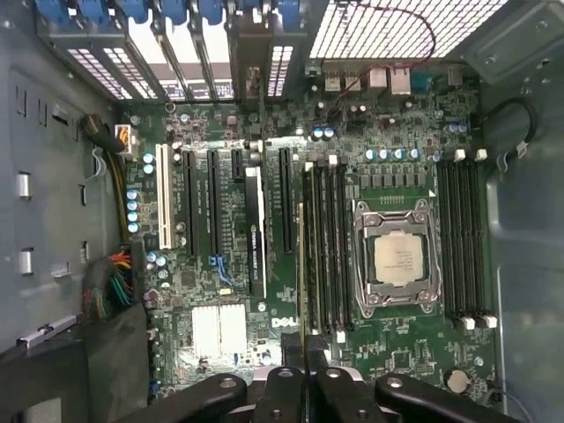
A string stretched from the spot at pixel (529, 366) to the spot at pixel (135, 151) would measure 37.0 centimeters.
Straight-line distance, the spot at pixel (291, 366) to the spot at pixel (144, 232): 20.2 centimeters.
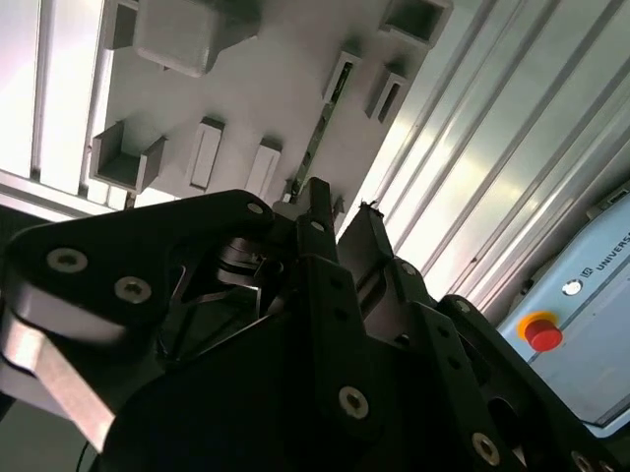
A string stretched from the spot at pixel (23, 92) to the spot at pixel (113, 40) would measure 11.4 centimeters.
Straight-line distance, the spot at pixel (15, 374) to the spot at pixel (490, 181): 34.3 centimeters.
